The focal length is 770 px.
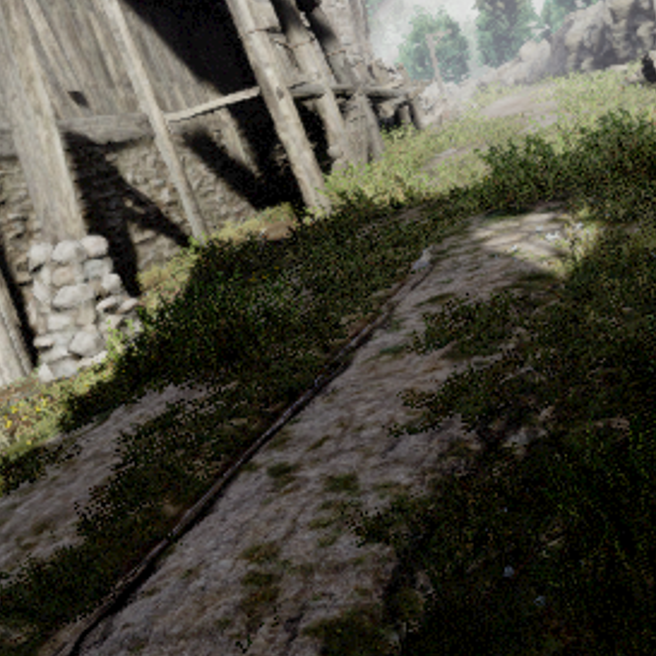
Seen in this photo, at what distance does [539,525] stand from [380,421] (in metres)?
1.37

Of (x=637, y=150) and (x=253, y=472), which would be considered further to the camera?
(x=637, y=150)

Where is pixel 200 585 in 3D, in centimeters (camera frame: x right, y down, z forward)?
(-49, 101, 339)

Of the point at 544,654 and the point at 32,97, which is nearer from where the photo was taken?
the point at 544,654

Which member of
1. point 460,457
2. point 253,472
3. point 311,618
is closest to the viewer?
point 311,618

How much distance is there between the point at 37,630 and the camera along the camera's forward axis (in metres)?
3.53

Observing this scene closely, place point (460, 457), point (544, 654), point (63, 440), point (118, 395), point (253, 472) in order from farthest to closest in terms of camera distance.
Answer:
point (118, 395), point (63, 440), point (253, 472), point (460, 457), point (544, 654)

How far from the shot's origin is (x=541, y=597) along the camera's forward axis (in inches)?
102

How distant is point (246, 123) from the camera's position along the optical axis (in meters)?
16.0

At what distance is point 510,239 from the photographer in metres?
7.00

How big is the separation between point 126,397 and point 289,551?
286 cm

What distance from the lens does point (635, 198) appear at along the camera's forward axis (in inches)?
266

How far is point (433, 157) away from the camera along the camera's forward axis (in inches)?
578

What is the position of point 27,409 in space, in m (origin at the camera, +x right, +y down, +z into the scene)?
(-2.42, 0.61, 6.84)

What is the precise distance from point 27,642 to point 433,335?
8.65ft

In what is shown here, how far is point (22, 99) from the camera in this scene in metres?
7.41

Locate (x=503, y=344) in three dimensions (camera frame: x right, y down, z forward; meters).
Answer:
(1.08, 0.09, 4.61)

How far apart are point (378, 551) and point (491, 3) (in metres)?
77.8

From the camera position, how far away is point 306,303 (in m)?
7.12

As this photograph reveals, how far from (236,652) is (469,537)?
0.88 meters

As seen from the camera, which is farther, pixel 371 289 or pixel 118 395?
pixel 371 289

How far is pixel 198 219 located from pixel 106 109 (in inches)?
91.1

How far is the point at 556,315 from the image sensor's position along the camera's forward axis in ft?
15.3
